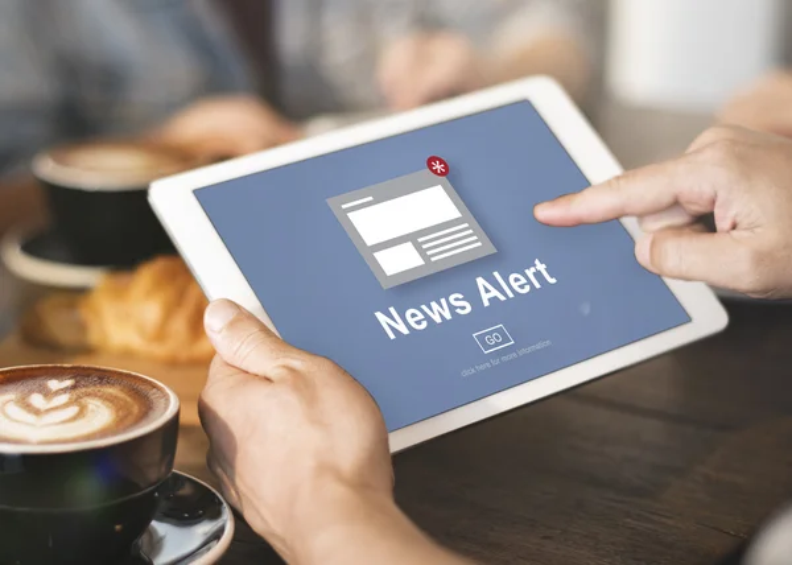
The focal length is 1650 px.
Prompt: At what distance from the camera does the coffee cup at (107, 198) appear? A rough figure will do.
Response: 106 cm

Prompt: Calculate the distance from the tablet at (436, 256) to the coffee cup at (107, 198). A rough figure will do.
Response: 30 cm

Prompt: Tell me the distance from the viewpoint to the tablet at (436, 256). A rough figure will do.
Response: 84 cm

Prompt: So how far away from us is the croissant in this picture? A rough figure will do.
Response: 99 cm

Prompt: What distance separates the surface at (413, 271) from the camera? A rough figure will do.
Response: 83 cm

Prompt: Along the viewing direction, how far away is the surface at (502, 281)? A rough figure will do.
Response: 84 cm

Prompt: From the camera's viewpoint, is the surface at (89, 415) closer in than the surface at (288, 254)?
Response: yes

